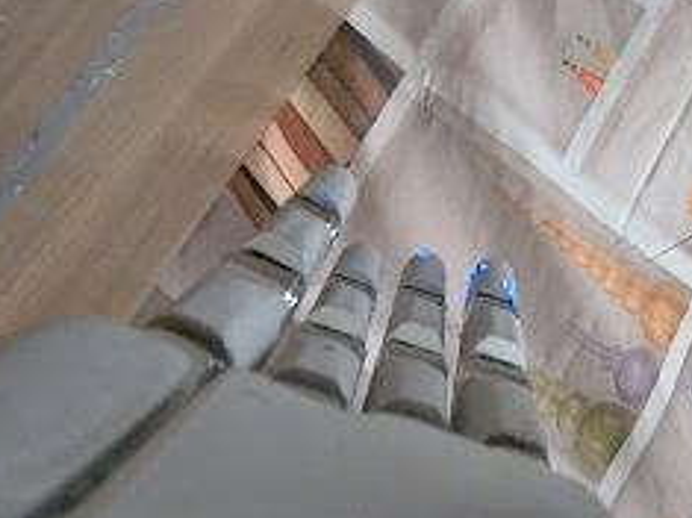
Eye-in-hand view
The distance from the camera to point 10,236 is 29.4 centimeters.
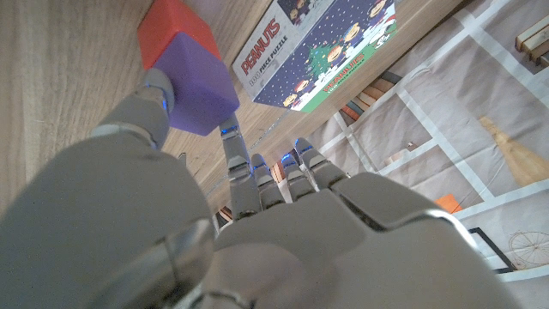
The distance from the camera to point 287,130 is 51.8 centimeters.
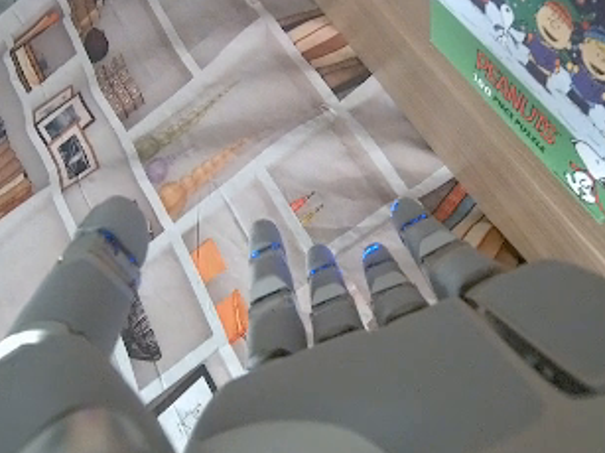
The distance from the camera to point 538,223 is 43.3 centimeters.
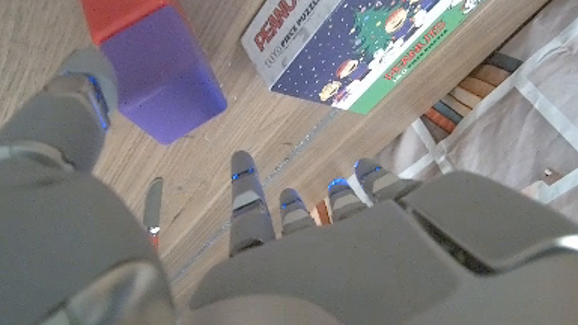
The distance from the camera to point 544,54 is 48.3 centimeters.
